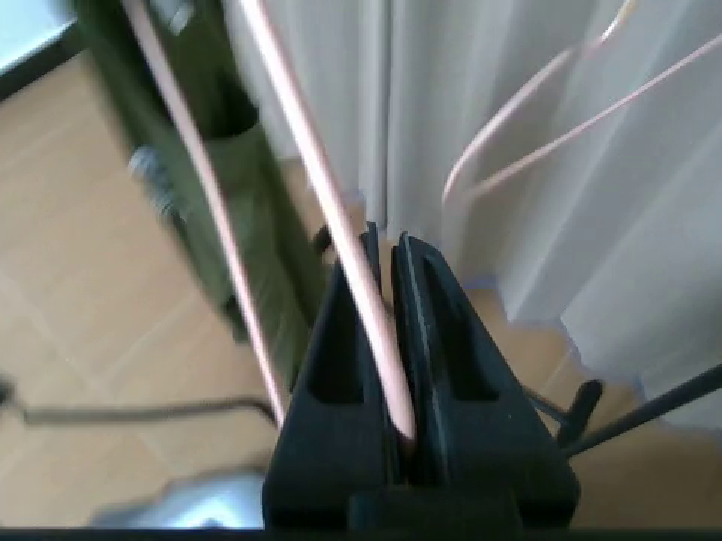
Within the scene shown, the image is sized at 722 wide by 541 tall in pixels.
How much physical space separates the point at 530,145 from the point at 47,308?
1237 millimetres

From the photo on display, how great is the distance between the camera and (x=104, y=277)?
130.4 centimetres

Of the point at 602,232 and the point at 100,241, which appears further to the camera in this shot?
the point at 100,241

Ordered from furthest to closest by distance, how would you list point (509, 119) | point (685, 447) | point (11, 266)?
point (11, 266), point (685, 447), point (509, 119)

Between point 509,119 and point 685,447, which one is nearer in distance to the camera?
point 509,119

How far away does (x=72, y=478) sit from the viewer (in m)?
1.08

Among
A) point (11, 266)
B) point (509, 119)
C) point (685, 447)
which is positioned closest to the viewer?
point (509, 119)

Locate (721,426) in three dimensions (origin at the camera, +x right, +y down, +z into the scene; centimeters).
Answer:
(76.3, 33.0, 104.9)

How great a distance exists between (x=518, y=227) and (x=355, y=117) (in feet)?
1.33

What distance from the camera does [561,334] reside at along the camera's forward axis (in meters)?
1.15

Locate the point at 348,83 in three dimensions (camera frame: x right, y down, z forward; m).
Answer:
(-0.024, -0.350, 0.923)

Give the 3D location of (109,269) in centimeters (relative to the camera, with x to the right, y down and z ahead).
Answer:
(-68.1, -0.1, 131.4)

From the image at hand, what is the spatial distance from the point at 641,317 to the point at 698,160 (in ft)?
1.46

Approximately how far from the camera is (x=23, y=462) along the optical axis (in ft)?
3.62

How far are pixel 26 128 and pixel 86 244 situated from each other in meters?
0.52

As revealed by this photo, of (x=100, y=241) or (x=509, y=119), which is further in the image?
(x=100, y=241)

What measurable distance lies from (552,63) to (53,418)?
1.26 meters

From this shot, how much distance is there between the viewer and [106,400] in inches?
45.66

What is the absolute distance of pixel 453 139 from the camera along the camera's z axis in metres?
0.94

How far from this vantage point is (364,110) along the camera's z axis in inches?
38.83

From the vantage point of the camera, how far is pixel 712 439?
1051 millimetres

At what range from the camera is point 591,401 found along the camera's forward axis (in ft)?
3.55

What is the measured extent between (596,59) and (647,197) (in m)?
0.23
